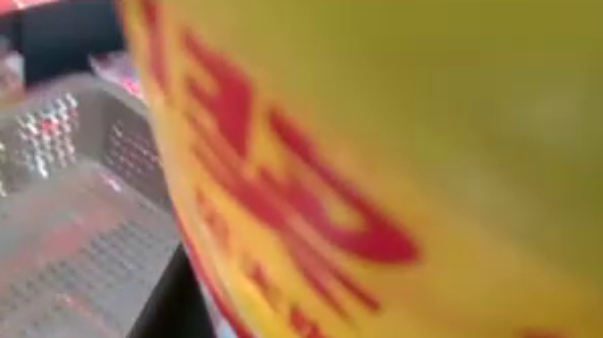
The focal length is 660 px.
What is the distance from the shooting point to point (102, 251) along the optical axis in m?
0.588

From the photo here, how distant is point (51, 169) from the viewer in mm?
610

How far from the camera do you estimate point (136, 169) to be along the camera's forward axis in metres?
0.621

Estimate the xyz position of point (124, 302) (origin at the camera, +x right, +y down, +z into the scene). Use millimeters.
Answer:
(-147, 111, 560)

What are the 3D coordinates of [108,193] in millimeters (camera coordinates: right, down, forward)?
(-179, 23, 634)

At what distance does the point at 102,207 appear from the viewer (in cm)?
62.1

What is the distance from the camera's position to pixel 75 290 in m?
0.555

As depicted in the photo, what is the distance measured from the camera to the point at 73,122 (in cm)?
61.1

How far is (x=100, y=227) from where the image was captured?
60.6 cm

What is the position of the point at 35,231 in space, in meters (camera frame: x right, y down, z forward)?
(-0.227, 0.054, 0.584)

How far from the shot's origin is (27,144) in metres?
0.583

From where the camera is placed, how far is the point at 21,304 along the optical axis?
535 millimetres
